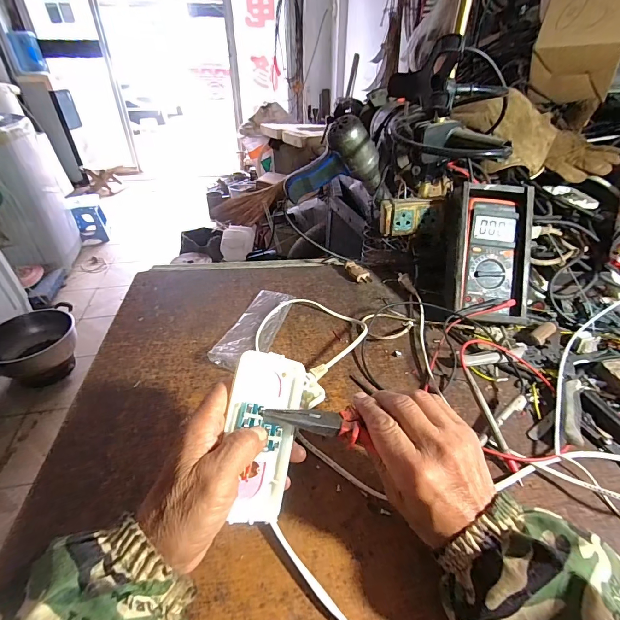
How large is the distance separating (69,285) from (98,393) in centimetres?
195.0

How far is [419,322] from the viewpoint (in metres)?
0.54

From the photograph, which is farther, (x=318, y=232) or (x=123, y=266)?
(x=123, y=266)

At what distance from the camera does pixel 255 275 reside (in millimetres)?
638

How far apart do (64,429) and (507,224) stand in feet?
2.09

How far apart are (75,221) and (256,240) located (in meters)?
1.24

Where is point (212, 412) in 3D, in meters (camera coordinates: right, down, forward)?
(-0.073, 0.077, 0.264)

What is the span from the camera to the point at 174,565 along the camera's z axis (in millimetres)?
212

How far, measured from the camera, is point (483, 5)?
1164 millimetres

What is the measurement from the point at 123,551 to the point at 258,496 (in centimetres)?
10.2

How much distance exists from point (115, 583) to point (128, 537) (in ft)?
0.08

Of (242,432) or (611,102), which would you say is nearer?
(242,432)

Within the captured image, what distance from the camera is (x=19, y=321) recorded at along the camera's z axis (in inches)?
56.21

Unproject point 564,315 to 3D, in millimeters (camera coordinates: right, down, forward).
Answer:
(403, 9, 560)

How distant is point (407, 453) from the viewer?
0.26 m

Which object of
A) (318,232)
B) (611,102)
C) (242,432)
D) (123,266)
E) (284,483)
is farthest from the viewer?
(123,266)

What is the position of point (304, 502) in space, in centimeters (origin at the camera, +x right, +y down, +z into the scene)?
(-0.5, 17.9, 32.9)

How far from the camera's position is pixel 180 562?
215 millimetres

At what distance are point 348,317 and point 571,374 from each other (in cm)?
30.2

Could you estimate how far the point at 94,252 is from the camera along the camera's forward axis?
238.4cm

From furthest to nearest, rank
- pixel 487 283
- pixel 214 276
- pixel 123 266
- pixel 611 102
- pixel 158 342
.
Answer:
1. pixel 123 266
2. pixel 611 102
3. pixel 214 276
4. pixel 487 283
5. pixel 158 342

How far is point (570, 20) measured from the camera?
0.67 m

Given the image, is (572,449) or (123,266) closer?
(572,449)
